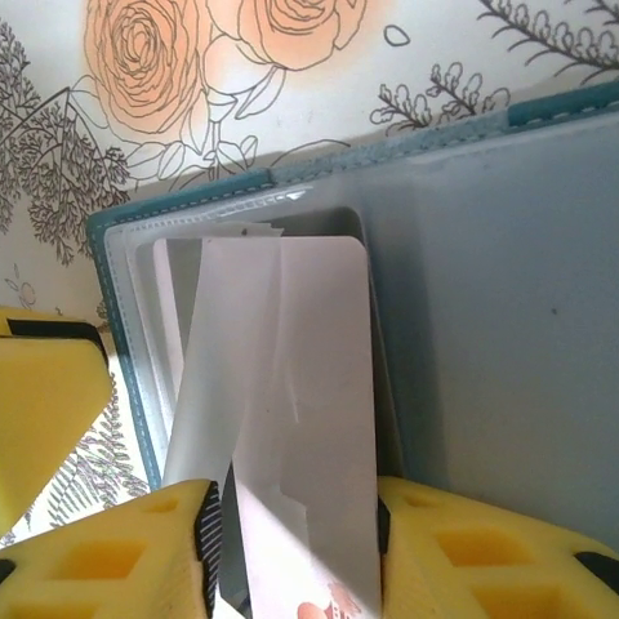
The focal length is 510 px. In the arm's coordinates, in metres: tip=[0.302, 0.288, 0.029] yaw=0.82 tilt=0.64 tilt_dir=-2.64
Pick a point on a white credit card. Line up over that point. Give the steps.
White credit card: pixel (302, 374)
Where the gripper would land: (292, 501)
Offset right in the image ~ 0.004 m
Offset up in the image ~ 0.027 m
Image right, in the arm's axes = (cos(yaw), sin(yaw)) = (cos(0.82), sin(0.82)) = (0.682, 0.731)
Image up, in the arm's axes = (-sin(yaw), cos(yaw)) = (-0.731, 0.682)
Move = offset right * image right + offset up * image up = 0.004 * (0.682, 0.731) + 0.027 * (-0.731, 0.682) = (-0.017, 0.021) m
Goal = tip + move = (0.302, 0.288) + (-0.017, 0.021) = (0.285, 0.309) m
Distance to move = sqrt((-0.017)**2 + 0.021**2) = 0.027 m
Lined up already (within 0.02 m)? 0.027 >= 0.02, so no
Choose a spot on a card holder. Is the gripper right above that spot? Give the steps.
Card holder: pixel (540, 297)
Where the gripper would land: (292, 501)
Offset right in the image ~ 0.037 m
Offset up in the image ~ 0.041 m
Image right, in the arm's axes = (cos(yaw), sin(yaw)) = (cos(0.82), sin(0.82)) = (0.682, 0.731)
Image up, in the arm's axes = (-sin(yaw), cos(yaw)) = (-0.731, 0.682)
Move = offset right * image right + offset up * image up = 0.037 * (0.682, 0.731) + 0.041 * (-0.731, 0.682) = (-0.005, 0.055) m
Goal = tip + move = (0.302, 0.288) + (-0.005, 0.055) = (0.297, 0.343) m
Distance to move = sqrt((-0.005)**2 + 0.055**2) = 0.055 m
Lined up (within 0.02 m)? 0.055 >= 0.02, so no
